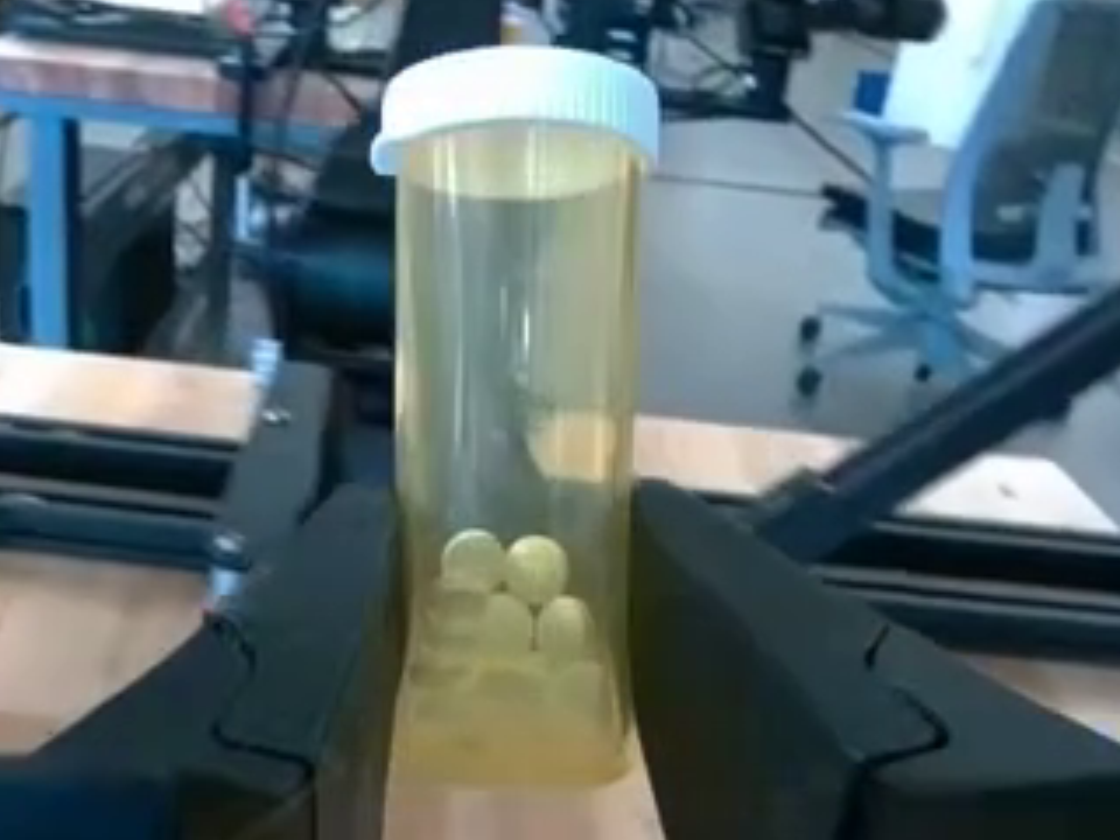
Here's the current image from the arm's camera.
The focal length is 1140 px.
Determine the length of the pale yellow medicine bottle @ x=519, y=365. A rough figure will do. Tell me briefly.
About 7cm, I think.
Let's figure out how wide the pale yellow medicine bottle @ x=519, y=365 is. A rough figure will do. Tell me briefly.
About 2cm, judging by the image.
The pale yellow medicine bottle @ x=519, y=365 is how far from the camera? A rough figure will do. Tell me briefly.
Roughly 10cm.
